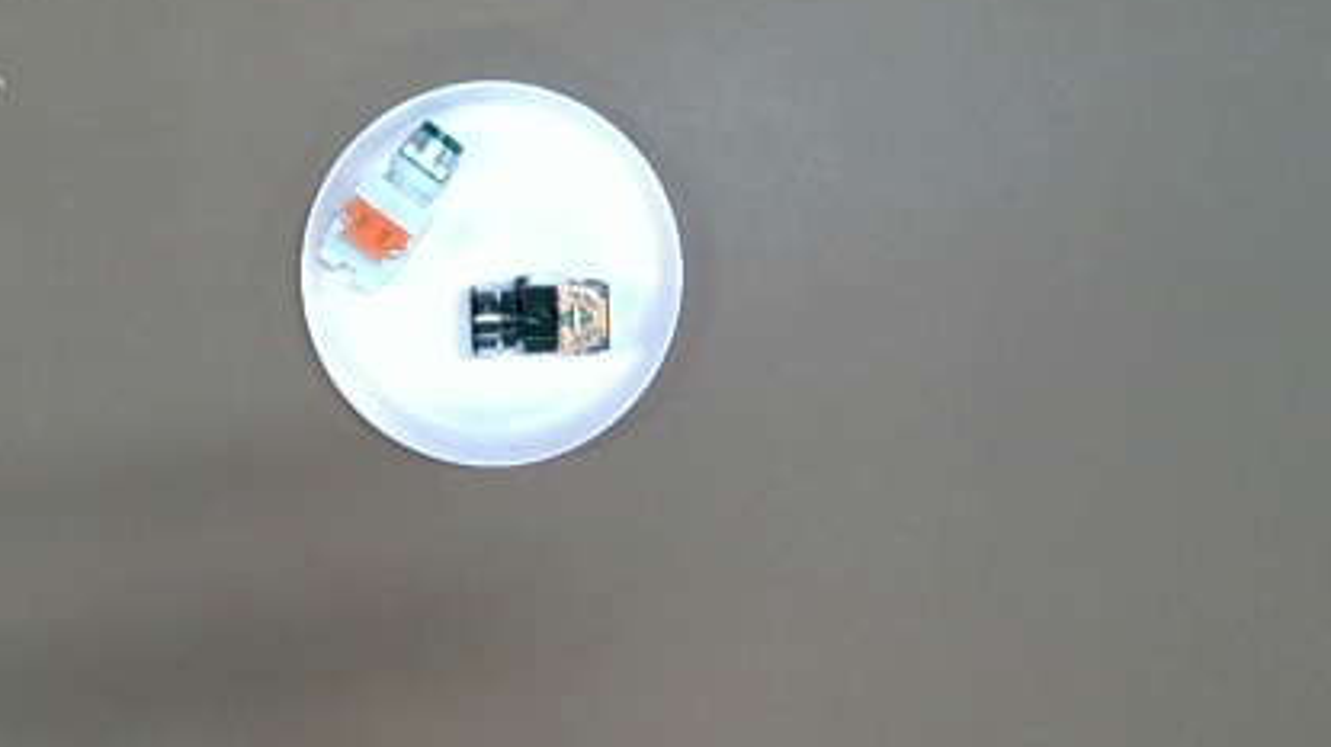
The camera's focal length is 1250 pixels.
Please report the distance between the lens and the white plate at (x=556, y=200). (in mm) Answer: Depth: 605 mm.
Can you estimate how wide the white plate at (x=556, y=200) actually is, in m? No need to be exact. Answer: Just about 0.18 m.
